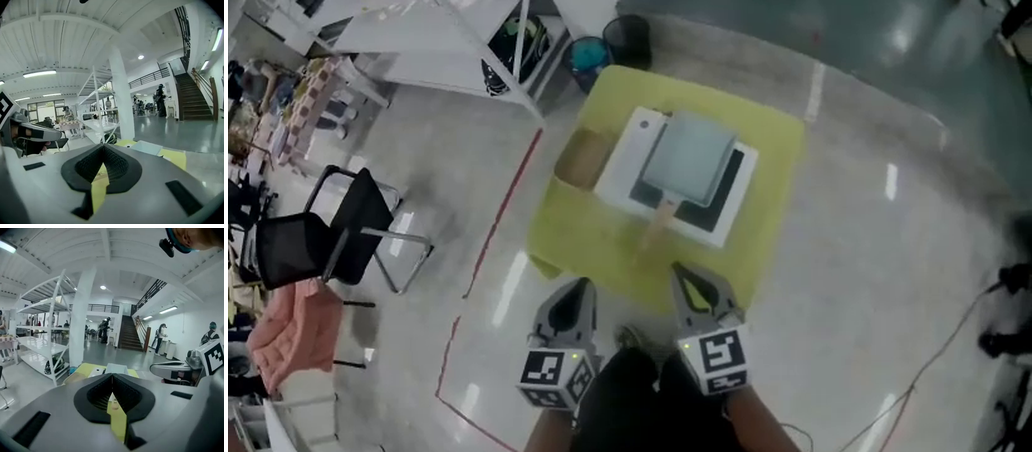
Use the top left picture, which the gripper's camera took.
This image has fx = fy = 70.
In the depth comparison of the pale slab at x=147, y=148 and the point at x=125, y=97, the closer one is the pale slab at x=147, y=148.
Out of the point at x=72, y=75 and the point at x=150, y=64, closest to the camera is the point at x=72, y=75.
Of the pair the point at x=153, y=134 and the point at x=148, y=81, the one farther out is the point at x=148, y=81.
